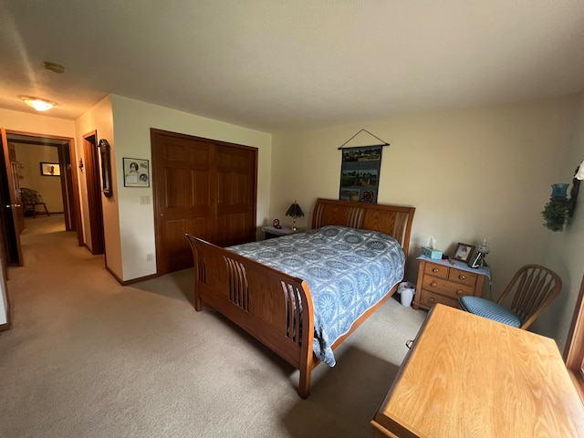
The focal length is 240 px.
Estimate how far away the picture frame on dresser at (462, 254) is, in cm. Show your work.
Opposite edges: (466, 243), (460, 261)
True size ≈ 21.7 cm
Size in pixels = √((466 − 460)² + (261 − 243)²) = 19 px
Distance = focal length × true size ÷ size in pixels = 240 × 21.7 ÷ 19 = 274.1 cm
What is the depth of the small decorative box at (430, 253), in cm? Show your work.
Opposite edges: (421, 250), (442, 257)
True size ≈ 26.0 cm
Size in pixels = √((442 − 421)² + (257 − 250)²) = 22 px
Distance = focal length × true size ÷ size in pixels = 240 × 26.0 ÷ 22 = 283.6 cm
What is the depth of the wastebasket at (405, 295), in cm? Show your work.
Opposite edges: (405, 281), (405, 307)
True size ≈ 31.3 cm
Size in pixels = 307 − 281 = 26 px
Distance = focal length × true size ÷ size in pixels = 240 × 31.3 ÷ 26 = 288.9 cm
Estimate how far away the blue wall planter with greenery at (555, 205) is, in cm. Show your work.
Opposite edges: (554, 183), (556, 231)
True size ≈ 39.7 cm
Size in pixels = √((556 − 554)² + (231 − 183)²) = 48 px
Distance = focal length × true size ÷ size in pixels = 240 × 39.7 ÷ 48 = 198.5 cm
